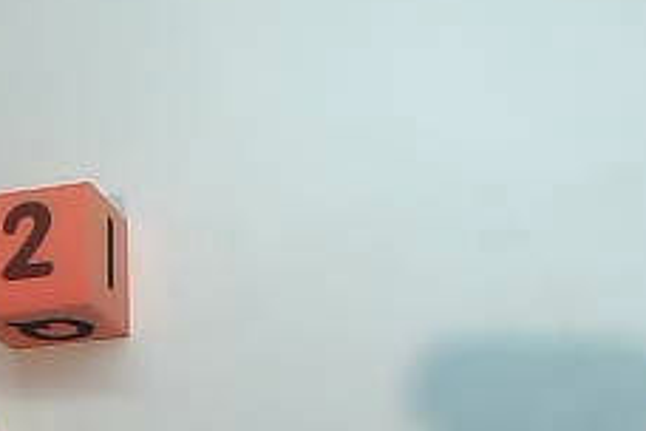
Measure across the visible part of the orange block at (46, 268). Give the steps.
Actual size: about 6.5 cm
Edges: (42, 187), (50, 343)
Apparent size = sqrt((50 - 42)^2 + (343 - 187)^2) = 156 px
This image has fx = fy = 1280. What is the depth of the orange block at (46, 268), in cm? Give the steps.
Distance = focal length * actual size / apparent size = 1280 * 6.5 / 156 = 53.3 cm
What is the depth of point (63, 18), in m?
0.60
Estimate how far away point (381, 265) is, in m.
0.52
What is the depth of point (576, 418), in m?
0.48
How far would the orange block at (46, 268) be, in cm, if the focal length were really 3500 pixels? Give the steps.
Distance = focal length * actual size / apparent size = 3500 * 6.5 / 156 = 145.8 cm
